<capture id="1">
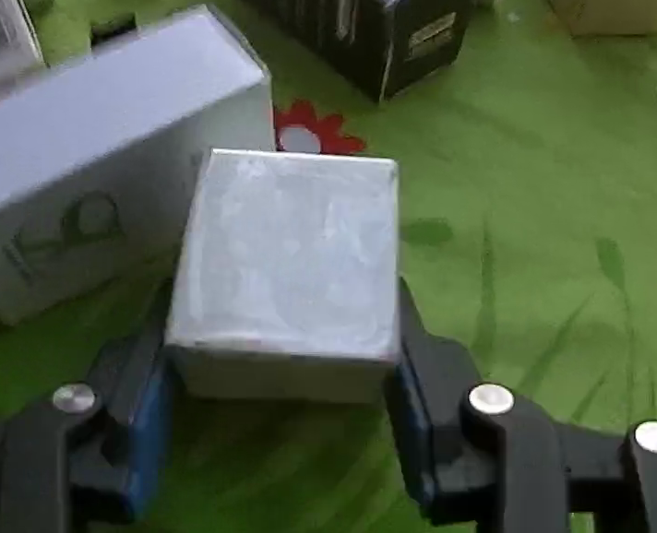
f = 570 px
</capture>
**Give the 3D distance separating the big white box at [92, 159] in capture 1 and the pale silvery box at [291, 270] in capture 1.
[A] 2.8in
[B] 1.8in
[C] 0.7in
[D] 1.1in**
[B]

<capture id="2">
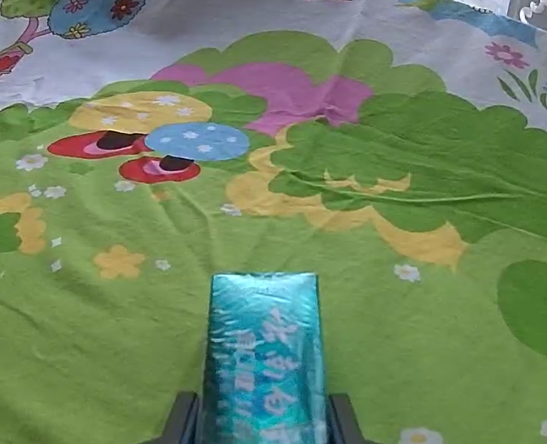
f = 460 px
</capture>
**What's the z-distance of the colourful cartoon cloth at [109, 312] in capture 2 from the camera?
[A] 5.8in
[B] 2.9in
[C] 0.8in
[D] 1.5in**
[A]

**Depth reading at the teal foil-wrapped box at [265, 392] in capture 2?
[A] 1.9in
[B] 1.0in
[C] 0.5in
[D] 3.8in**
[D]

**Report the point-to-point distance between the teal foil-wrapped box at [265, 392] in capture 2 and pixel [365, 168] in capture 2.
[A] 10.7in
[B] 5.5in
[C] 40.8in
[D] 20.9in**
[B]

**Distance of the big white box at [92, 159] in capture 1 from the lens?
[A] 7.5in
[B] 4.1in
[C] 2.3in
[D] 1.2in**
[B]

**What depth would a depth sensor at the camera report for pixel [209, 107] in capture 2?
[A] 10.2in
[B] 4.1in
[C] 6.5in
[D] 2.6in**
[A]

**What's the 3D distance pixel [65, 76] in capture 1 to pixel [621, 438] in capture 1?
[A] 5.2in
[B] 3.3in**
[A]

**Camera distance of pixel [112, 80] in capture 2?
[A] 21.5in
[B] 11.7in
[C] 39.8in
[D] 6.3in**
[B]

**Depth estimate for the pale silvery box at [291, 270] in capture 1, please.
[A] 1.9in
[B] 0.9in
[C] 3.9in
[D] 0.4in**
[C]

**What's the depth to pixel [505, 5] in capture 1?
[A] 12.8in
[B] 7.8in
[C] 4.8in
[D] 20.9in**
[B]

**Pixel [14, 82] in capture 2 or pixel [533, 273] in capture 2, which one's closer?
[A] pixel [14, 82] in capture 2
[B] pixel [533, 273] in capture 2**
[B]

